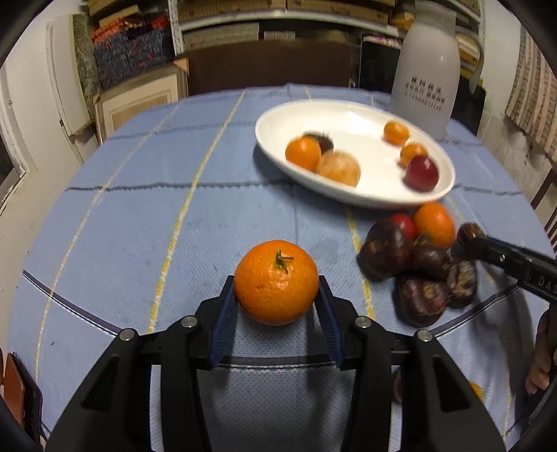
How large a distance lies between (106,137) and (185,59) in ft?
2.19

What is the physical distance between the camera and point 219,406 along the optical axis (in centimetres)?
9.4

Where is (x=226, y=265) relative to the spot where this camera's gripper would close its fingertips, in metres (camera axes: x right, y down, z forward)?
(-0.037, -0.007, 0.029)

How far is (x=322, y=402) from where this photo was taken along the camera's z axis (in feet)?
0.31

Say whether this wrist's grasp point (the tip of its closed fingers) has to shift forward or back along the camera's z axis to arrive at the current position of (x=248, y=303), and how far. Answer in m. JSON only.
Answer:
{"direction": "back", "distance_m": 0.033}

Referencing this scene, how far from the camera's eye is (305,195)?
205 millimetres

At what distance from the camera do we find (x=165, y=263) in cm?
16.1

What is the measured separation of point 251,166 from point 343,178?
11.1cm

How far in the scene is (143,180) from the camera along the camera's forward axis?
23.5 centimetres

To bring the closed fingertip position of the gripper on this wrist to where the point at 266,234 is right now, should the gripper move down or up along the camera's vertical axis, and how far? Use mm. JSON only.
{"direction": "up", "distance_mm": 30}

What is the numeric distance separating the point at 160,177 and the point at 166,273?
141 millimetres

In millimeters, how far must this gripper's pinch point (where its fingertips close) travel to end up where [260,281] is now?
37

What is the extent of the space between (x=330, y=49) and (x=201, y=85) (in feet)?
2.21

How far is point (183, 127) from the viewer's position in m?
0.34

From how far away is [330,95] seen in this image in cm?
43.4

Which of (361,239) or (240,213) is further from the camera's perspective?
(240,213)

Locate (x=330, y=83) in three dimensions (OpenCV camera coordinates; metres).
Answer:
(0.287, -0.753, 0.894)

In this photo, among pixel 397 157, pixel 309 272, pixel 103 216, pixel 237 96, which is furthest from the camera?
pixel 237 96

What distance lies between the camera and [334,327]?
76 mm

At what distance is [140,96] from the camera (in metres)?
0.81

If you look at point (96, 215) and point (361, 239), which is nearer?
point (361, 239)

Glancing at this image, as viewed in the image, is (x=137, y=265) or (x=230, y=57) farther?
(x=230, y=57)

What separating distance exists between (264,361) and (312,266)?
0.07 metres

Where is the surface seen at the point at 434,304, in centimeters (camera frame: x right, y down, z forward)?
(11.1, 5.2, 11.1)

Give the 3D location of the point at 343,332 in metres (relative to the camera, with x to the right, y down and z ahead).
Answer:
(0.026, 0.040, 0.073)

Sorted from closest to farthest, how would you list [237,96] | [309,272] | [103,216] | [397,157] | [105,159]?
[309,272] < [103,216] < [397,157] < [105,159] < [237,96]

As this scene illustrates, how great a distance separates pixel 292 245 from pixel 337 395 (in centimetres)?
9.9
